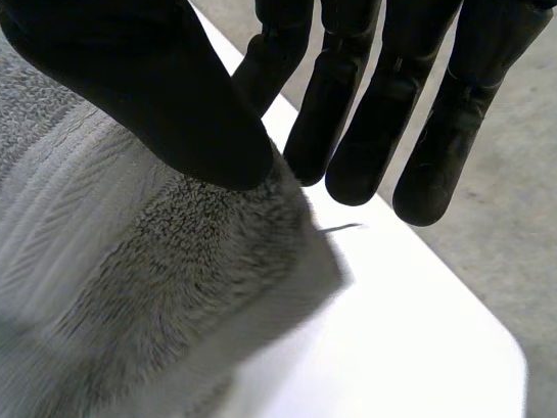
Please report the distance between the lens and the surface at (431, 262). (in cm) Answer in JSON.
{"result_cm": 61.9}
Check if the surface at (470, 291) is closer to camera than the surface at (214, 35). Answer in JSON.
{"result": true}
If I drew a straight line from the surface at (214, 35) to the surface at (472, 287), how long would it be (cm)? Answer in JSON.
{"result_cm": 61.7}
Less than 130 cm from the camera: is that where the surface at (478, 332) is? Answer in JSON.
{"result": true}
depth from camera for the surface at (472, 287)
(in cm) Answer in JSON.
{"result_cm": 63.1}
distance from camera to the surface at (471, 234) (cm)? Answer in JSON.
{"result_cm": 60.9}
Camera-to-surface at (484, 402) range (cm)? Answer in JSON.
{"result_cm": 49.9}
